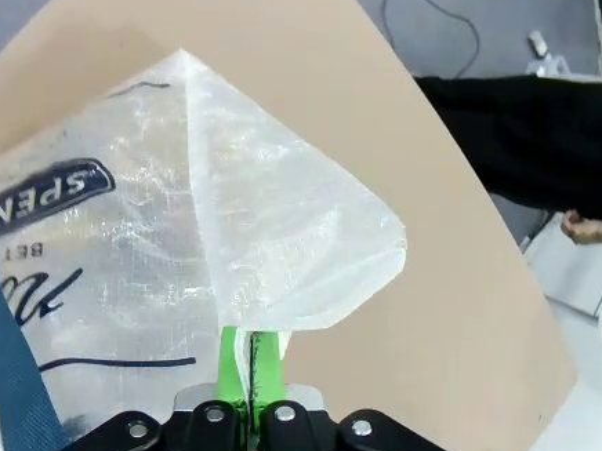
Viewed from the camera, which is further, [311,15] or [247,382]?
[311,15]

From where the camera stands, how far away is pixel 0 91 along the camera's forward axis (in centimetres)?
38.5

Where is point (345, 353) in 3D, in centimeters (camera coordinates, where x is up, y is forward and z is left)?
(-16.6, 63.0, -5.9)

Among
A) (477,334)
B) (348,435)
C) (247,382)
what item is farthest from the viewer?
(477,334)

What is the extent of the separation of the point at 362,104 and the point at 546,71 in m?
2.014

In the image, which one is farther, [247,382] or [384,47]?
[384,47]

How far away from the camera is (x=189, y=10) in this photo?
0.456 m

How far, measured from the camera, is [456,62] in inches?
74.35

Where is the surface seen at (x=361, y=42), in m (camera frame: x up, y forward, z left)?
(0.215, 0.557, -0.072)

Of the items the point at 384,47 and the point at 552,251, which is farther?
the point at 552,251

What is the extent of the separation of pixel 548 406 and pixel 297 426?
1063mm

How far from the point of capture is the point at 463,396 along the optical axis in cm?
77.4

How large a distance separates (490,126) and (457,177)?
70.7 centimetres

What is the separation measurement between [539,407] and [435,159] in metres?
0.638

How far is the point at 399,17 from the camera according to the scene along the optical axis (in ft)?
5.629

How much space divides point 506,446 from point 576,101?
0.786m

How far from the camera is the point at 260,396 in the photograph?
0.118 meters

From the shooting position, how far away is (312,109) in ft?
1.784

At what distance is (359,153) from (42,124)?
0.353 metres

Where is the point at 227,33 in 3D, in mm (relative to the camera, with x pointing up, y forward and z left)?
(196, 479, 74)

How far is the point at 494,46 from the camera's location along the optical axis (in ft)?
6.523

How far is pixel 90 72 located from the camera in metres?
0.424

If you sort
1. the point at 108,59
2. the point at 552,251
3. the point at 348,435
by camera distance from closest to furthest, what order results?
the point at 348,435, the point at 108,59, the point at 552,251
